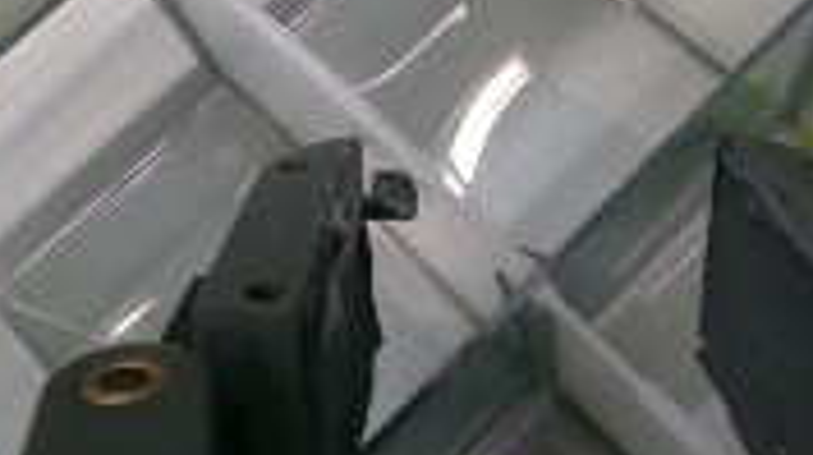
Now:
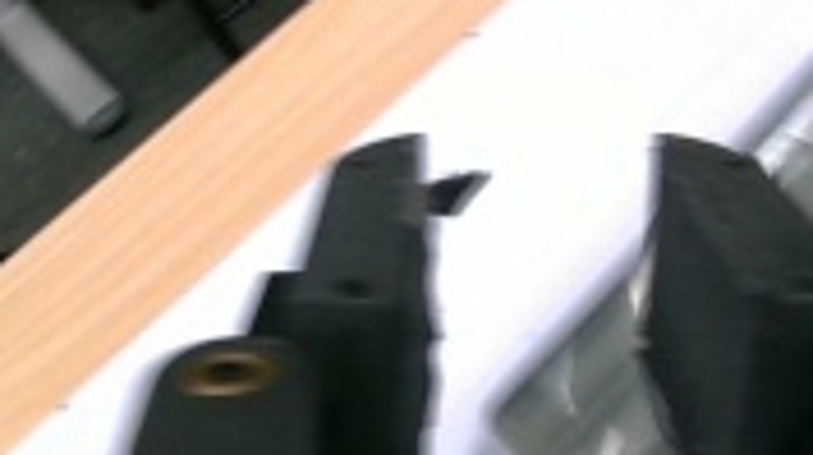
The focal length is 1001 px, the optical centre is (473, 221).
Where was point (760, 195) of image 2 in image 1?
on the gripper
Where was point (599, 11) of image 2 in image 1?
out of view
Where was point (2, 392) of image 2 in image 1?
out of view
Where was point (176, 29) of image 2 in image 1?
out of view
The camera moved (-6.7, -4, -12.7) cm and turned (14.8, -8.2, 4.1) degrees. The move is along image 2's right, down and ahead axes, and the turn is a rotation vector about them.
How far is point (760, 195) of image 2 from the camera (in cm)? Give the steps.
Match in image 1: it moves with the camera, so can't triangulate
Depth by eye ~ 9.7 cm
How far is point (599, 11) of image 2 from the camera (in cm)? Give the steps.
Match in image 1: out of view, so can't triangulate
Depth by eye ~ 37.7 cm
